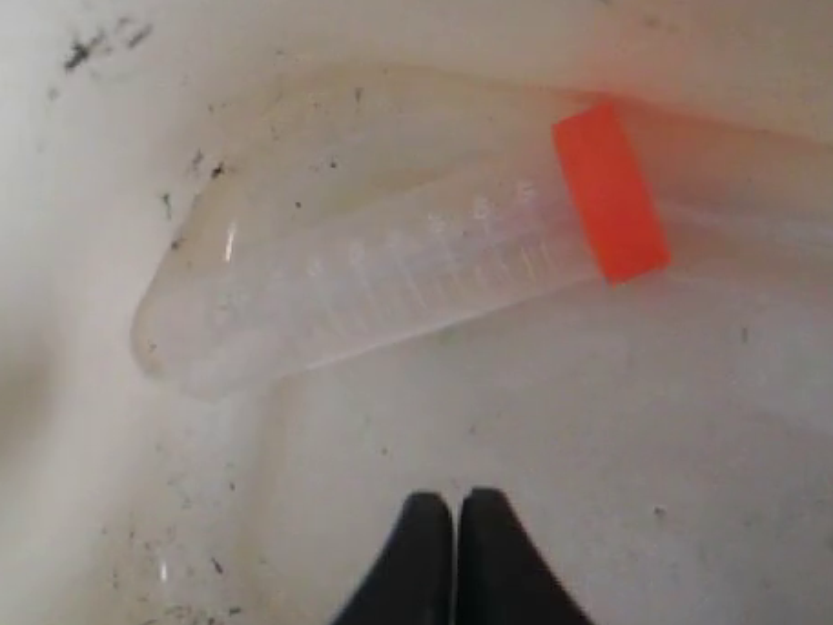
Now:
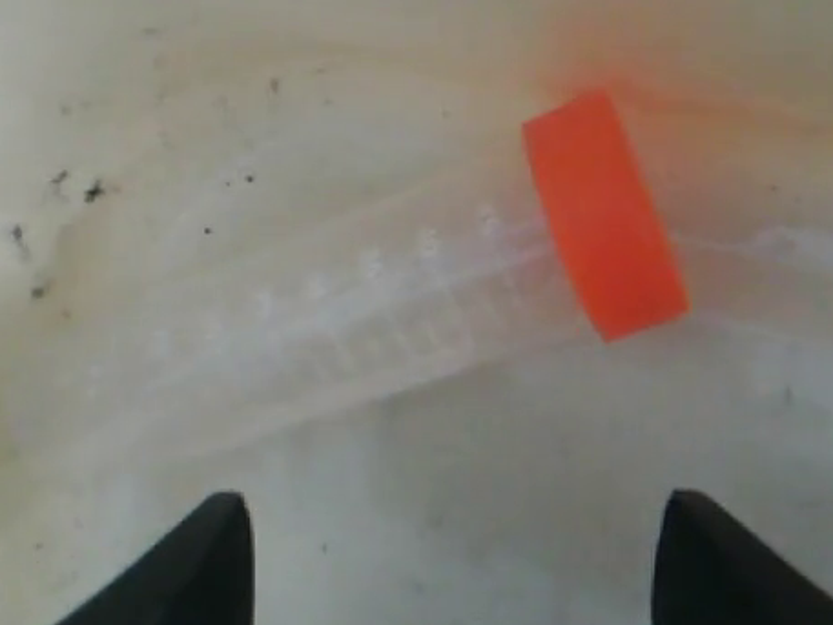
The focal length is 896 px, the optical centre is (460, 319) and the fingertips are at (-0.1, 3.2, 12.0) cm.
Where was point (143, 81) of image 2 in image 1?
[266, 88]
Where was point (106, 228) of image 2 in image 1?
[224, 199]
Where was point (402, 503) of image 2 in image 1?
[451, 413]
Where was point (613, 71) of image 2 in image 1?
[617, 88]
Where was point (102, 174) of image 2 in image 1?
[226, 157]
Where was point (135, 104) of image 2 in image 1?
[258, 106]
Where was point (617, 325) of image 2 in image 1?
[619, 274]
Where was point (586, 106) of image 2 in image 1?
[598, 114]
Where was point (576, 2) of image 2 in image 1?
[590, 41]
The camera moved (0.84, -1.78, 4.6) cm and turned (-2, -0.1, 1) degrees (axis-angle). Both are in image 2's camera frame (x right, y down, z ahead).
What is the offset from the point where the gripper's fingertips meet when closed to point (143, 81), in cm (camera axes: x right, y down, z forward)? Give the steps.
Same point in image 1: (266, 88)
Lens distortion: small
With the camera's turn undone = (266, 88) rotated by (2, 0.1, -1) degrees = (261, 58)
Disparity in x = 261 - 143 = 118 px
Pixels from centre = 261 - 460 = -199 px
Depth = (focal length * move right - pixels from centre * move ahead) / disparity = (896 * 0.84 - (-199) * 4.6) / 118 = (752.64 - (-915.4)) / 118 = 1668.04 / 118 = 14.1 cm
Right of the camera = (x - centre x) * depth / focal length = (143 - 460) * 14.1 / 896 = -5.0 cm
Down from the camera = (y - centre y) * depth / focal length = (81 - 319) * 14.1 / 896 = -3.7 cm
Offset = (right, down, depth) - fingertips = (-5.0, -3.7, 14.1) - (-0.1, 3.2, 12.0) = (-4.9, -6.9, 2.1) cm
Is that point where the fingertips would close? no
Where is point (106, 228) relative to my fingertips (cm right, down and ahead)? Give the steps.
Same point in image 1: (224, 199)
Lens distortion: small
With the camera's turn undone = (224, 199) rotated by (2, 0.1, -1) degrees = (222, 171)
Disparity in x = 222 - 106 = 116 px
Pixels from centre = 222 - 460 = -238 px
Depth = (focal length * move right - pixels from centre * move ahead) / disparity = (896 * 0.84 - (-238) * 4.6) / 116 = (752.64 - (-1094.8)) / 116 = 1847.44 / 116 = 15.9 cm
Right of the camera = (x - centre x) * depth / focal length = (106 - 460) * 15.9 / 896 = -6.3 cm
Down from the camera = (y - centre y) * depth / focal length = (228 - 319) * 15.9 / 896 = -1.6 cm
Offset = (right, down, depth) - fingertips = (-6.3, -1.6, 15.9) - (-0.1, 3.2, 12.0) = (-6.2, -4.8, 3.9) cm
Is that point where the fingertips would close? no
